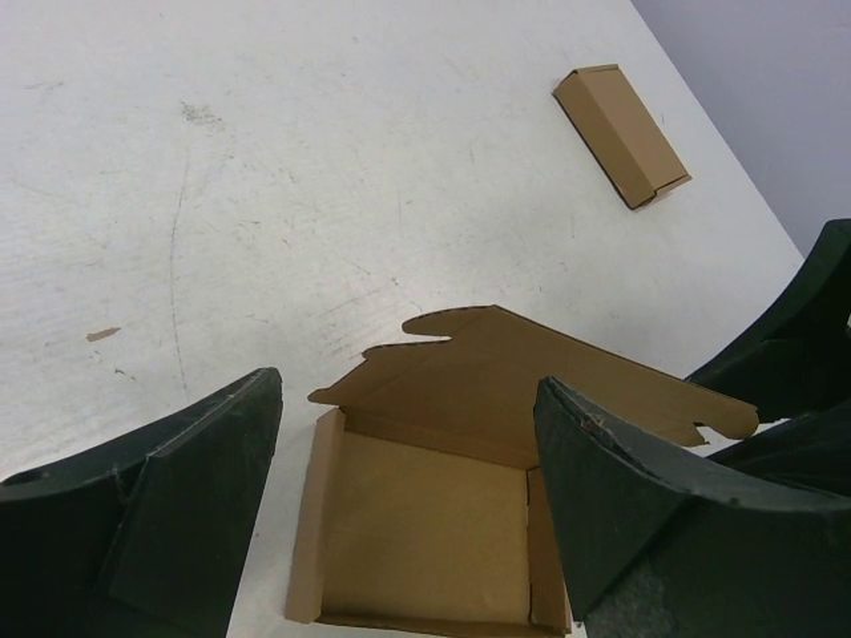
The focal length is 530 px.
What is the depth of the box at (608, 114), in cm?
45.9
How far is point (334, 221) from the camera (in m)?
0.291
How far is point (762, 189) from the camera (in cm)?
68.2
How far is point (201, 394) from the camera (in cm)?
22.2
